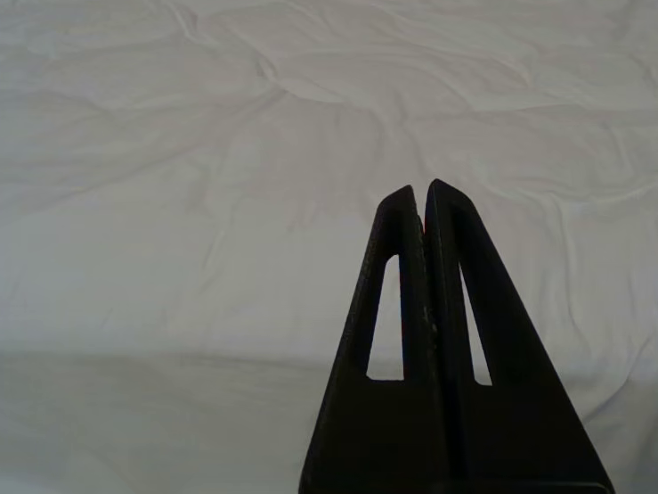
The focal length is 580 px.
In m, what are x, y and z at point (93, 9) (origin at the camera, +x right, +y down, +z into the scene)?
(-0.347, -0.351, 0.860)

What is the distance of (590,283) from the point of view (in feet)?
1.451

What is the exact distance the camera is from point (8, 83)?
0.711 m

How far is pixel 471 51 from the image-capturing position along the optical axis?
70.7cm

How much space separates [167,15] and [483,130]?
0.515m

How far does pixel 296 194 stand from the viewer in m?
0.528

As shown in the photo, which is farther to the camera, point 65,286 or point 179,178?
point 179,178

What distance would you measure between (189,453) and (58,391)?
0.119 metres

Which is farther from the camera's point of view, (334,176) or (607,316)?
(334,176)

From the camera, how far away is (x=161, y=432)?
1.639 feet

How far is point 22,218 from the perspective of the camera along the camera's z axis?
0.533 m

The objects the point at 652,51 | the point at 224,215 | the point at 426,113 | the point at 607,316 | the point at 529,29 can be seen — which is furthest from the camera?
the point at 529,29

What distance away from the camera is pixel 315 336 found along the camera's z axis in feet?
1.431

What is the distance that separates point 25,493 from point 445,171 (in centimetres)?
49.3

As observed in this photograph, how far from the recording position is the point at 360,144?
576mm

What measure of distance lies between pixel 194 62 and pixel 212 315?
0.398m

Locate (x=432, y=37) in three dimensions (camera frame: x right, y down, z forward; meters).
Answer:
(0.136, -0.274, 0.739)
